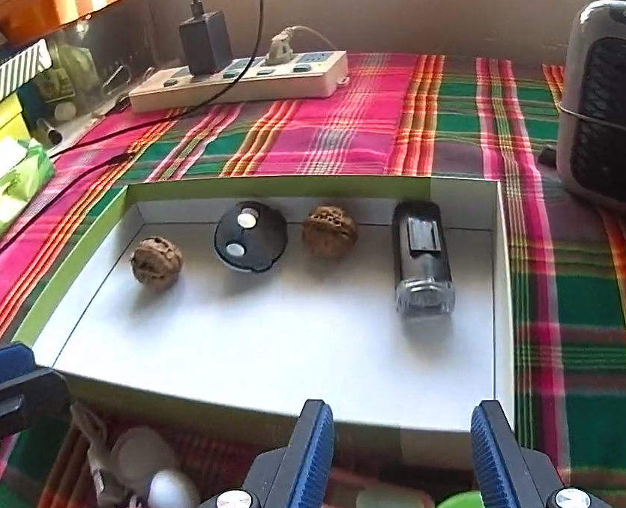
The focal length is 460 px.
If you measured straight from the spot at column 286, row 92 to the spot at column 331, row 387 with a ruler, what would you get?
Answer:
0.332 m
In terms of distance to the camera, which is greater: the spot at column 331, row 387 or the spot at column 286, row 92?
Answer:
the spot at column 286, row 92
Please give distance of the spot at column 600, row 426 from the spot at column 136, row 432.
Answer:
0.196 m
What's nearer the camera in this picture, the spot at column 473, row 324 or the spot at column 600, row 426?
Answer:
the spot at column 600, row 426
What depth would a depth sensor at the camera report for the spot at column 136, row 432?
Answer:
0.176 m
